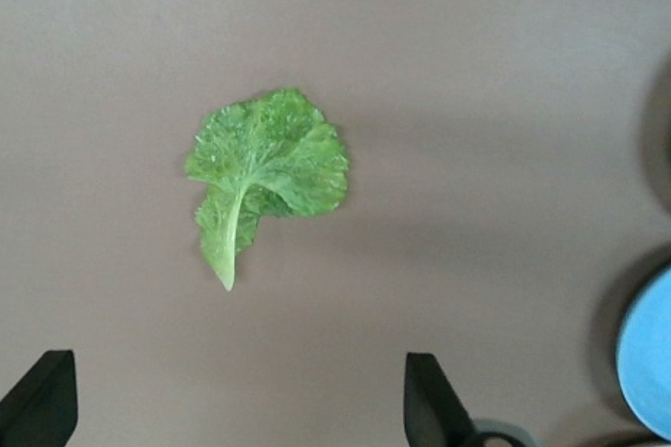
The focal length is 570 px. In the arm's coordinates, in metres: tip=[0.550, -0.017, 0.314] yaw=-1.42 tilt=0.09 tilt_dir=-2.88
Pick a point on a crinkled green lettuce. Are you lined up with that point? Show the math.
Crinkled green lettuce: at (268, 157)
Spot straight below the gripper: (258, 181)
Error right in the picture ~ 0.008 m
Error up in the picture ~ 0.019 m
Picture right, in the arm's axes = (cos(yaw), sin(yaw)) = (cos(-1.42), sin(-1.42)) = (0.150, -0.989)
Picture up, in the arm's axes = (-sin(yaw), cos(yaw)) = (0.989, 0.150)
Move = error right * picture right + error up * picture up = 0.008 * (0.150, -0.989) + 0.019 * (0.989, 0.150) = (0.020, -0.005) m
Goal = tip + move = (0.550, -0.017) + (0.020, -0.005) = (0.570, -0.022) m
Distance to move = sqrt(0.020**2 + (-0.005)**2) = 0.021 m
Lined up (within 0.02 m)? 0.021 >= 0.02, so no
